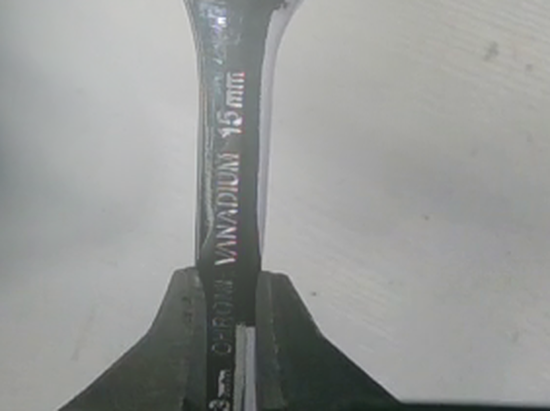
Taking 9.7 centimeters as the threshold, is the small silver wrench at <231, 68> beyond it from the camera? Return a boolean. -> True
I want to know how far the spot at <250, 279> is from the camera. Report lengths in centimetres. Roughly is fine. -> 15 centimeters or so.
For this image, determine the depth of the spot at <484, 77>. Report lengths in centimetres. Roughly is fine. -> 29 centimeters.
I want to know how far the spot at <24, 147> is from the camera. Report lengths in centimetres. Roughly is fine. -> Estimated at 34 centimeters.
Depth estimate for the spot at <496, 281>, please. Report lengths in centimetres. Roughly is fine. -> The camera is 30 centimeters from the spot at <496, 281>.
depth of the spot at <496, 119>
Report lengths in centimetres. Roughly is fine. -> The spot at <496, 119> sits about 29 centimeters away.
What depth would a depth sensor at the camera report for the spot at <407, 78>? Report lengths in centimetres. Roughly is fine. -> Around 30 centimeters.
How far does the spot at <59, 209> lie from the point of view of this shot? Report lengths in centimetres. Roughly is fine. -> Depth: 34 centimeters.
